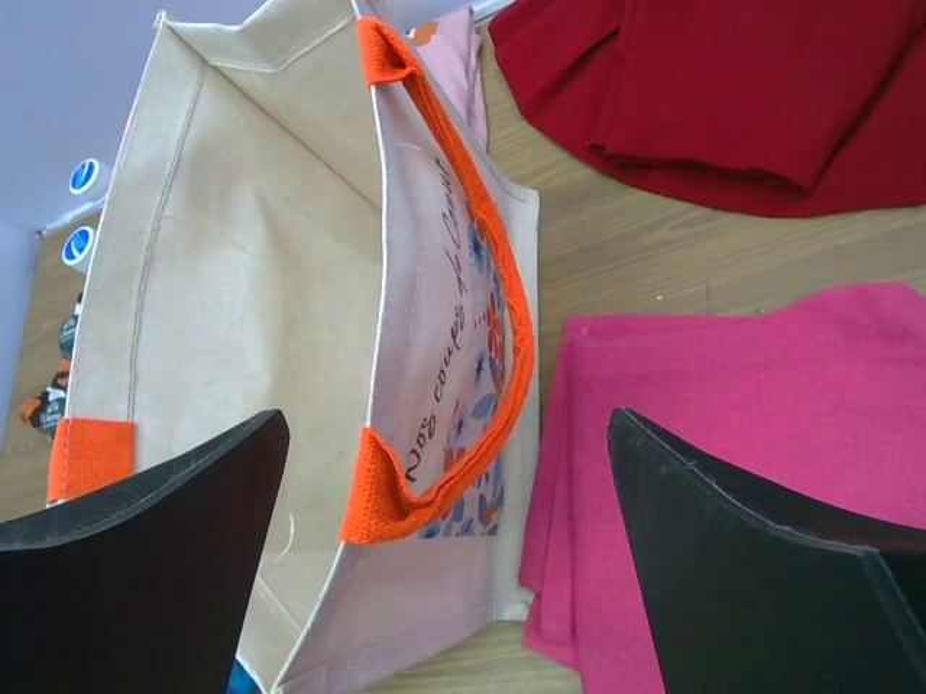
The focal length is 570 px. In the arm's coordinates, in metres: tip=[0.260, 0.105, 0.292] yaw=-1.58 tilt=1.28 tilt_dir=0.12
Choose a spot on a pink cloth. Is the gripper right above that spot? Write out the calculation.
Pink cloth: at (799, 393)
Going straight down, the gripper lands at: (626, 514)
Error right in the picture ~ 0.112 m
Error up in the picture ~ 0.063 m
Picture right, in the arm's axes = (cos(yaw), sin(yaw)) = (cos(-1.58), sin(-1.58)) = (-0.009, -1.000)
Picture up, in the arm's axes = (-sin(yaw), cos(yaw)) = (1.000, -0.009)
Move = error right * picture right + error up * picture up = 0.112 * (-0.009, -1.000) + 0.063 * (1.000, -0.009) = (0.062, -0.113) m
Goal = tip + move = (0.260, 0.105) + (0.062, -0.113) = (0.322, -0.008) m
Distance to move = sqrt(0.062**2 + (-0.113)**2) = 0.129 m
Lined up (within 0.02 m)? 0.129 >= 0.02, so no
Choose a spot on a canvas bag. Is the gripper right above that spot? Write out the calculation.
Canvas bag: at (304, 242)
Going straight down, the gripper lands at: (626, 514)
Error right in the picture ~ -0.192 m
Error up in the picture ~ 0.196 m
Picture right, in the arm's axes = (cos(yaw), sin(yaw)) = (cos(-1.58), sin(-1.58)) = (-0.009, -1.000)
Picture up, in the arm's axes = (-sin(yaw), cos(yaw)) = (1.000, -0.009)
Move = error right * picture right + error up * picture up = -0.192 * (-0.009, -1.000) + 0.196 * (1.000, -0.009) = (0.198, 0.190) m
Goal = tip + move = (0.260, 0.105) + (0.198, 0.190) = (0.458, 0.295) m
Distance to move = sqrt(0.198**2 + 0.190**2) = 0.274 m
Lined up (within 0.02 m)? 0.274 >= 0.02, so no
